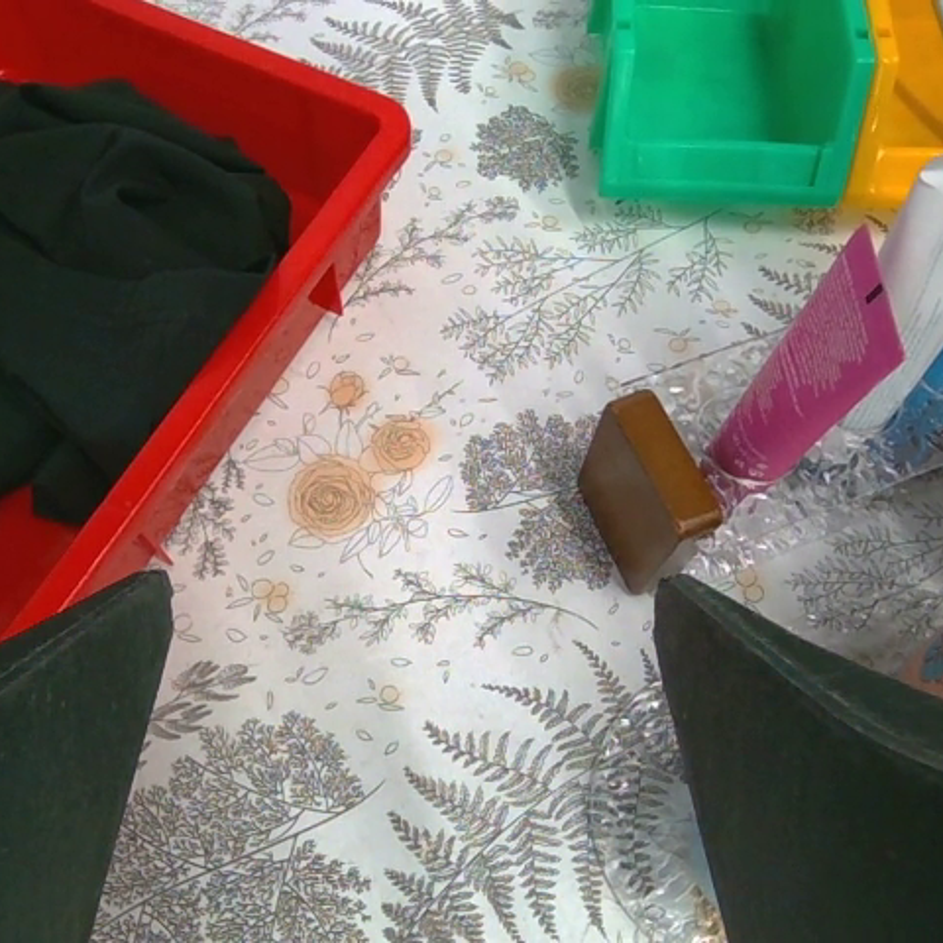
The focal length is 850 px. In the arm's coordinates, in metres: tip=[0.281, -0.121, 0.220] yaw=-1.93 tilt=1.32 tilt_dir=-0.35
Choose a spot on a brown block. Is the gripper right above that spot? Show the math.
Brown block: pixel (651, 499)
Going straight down, the gripper lands at: (428, 751)
Error right in the picture ~ 0.082 m
Error up in the picture ~ 0.079 m
Picture right, in the arm's axes = (cos(yaw), sin(yaw)) = (cos(-1.93), sin(-1.93)) = (-0.352, -0.936)
Picture up, in the arm's axes = (-sin(yaw), cos(yaw)) = (0.936, -0.352)
Move = error right * picture right + error up * picture up = 0.082 * (-0.352, -0.936) + 0.079 * (0.936, -0.352) = (0.045, -0.105) m
Target = tip + move = (0.281, -0.121) + (0.045, -0.105) = (0.326, -0.226) m
Distance to move = sqrt(0.045**2 + (-0.105)**2) = 0.114 m
Lined up (within 0.02 m)? 0.114 >= 0.02, so no
